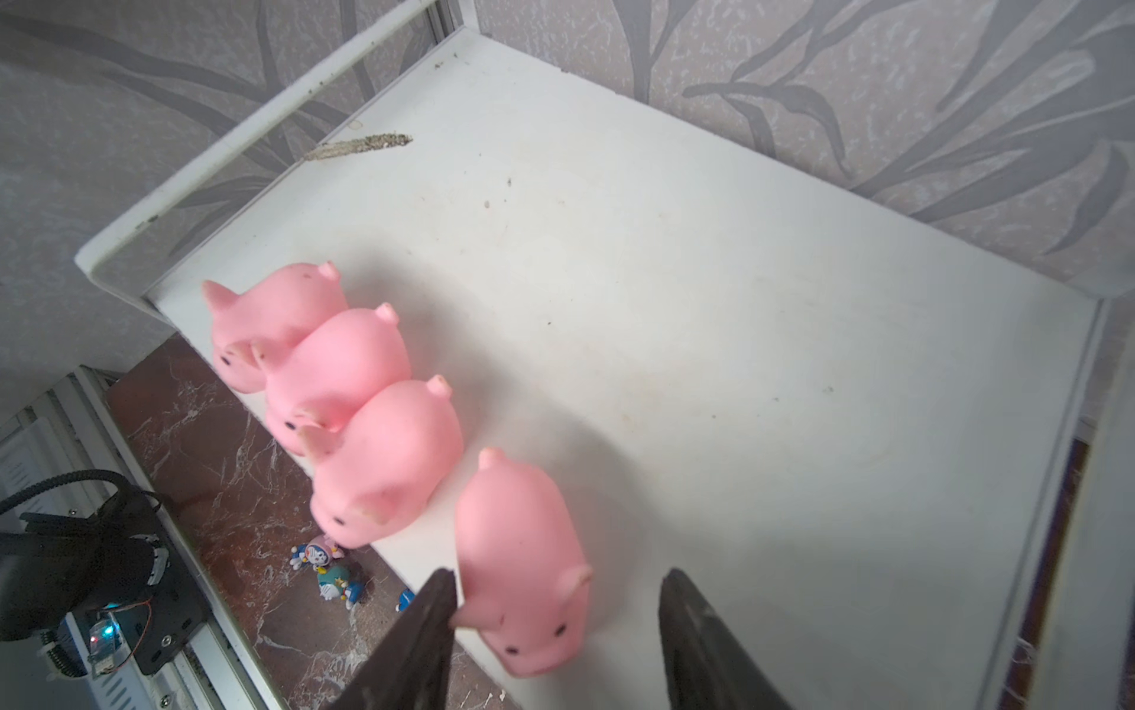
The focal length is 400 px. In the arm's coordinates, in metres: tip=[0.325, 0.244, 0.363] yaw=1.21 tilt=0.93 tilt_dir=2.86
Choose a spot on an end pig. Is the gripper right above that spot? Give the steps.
End pig: pixel (522, 554)
Spot straight below the gripper: (548, 586)
Offset right in the picture: about -0.006 m
Offset up in the picture: about 0.006 m
Picture right, in the arm's axes = (cos(yaw), sin(yaw)) = (cos(1.21), sin(1.21)) = (0.353, 0.936)
Picture up, in the arm's axes = (-sin(yaw), cos(yaw)) = (-0.936, 0.353)
Move = offset right * picture right + offset up * picture up = -0.006 * (0.353, 0.936) + 0.006 * (-0.936, 0.353) = (-0.008, -0.003) m
Target = tip + move = (0.325, 0.244) + (-0.008, -0.003) = (0.317, 0.241) m
Distance to move = sqrt((-0.008)^2 + (-0.003)^2) = 0.009 m
Lined up (within 0.02 m)? 0.009 < 0.02, so yes
